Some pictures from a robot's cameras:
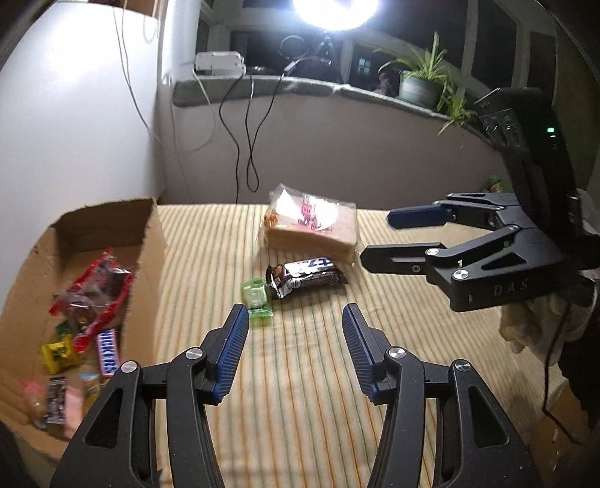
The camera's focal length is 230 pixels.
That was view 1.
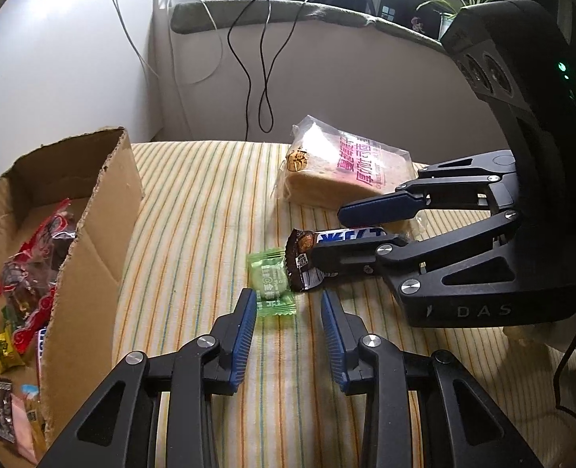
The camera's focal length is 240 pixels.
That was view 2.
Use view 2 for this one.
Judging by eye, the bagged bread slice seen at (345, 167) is 0.178 meters from the camera.
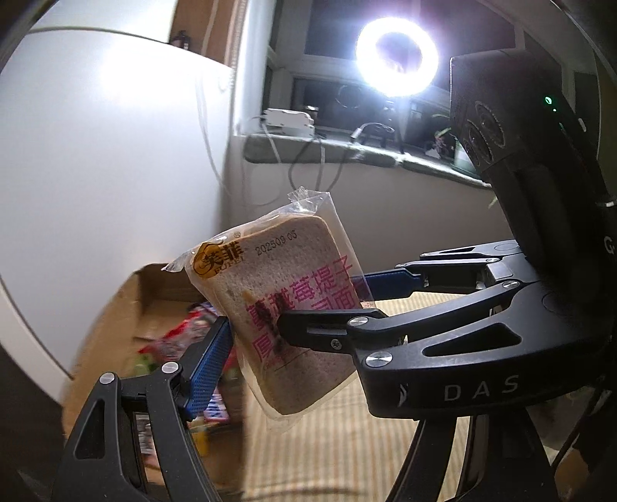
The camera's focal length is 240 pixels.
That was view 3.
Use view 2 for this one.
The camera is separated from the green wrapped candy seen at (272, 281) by 0.145 meters.
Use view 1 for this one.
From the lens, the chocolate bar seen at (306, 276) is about 0.221 meters away.
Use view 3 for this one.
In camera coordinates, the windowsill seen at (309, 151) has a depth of 0.589 meters.
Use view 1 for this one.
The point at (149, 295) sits 0.167 meters from the camera.
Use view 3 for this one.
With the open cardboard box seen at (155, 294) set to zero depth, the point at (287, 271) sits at -0.186 meters.
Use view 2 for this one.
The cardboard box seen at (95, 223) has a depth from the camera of 0.098 meters.
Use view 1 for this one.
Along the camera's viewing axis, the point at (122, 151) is 0.352 meters out.
